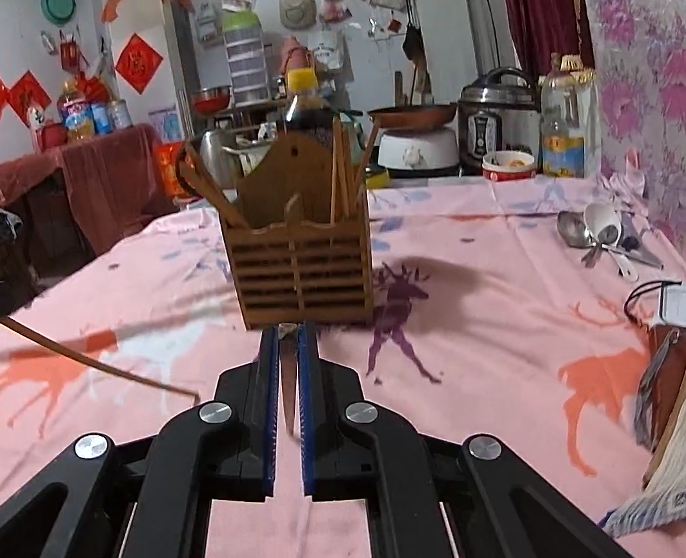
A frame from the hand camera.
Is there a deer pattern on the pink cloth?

Yes, there is.

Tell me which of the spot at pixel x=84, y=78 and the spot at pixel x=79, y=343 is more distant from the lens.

spot at pixel x=84, y=78

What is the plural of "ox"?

Oxen

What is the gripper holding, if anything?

It seems to be holding a thin, pointed brown wooden piece between its jaws.

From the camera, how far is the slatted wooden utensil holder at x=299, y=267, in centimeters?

39.7

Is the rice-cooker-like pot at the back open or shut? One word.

Shut

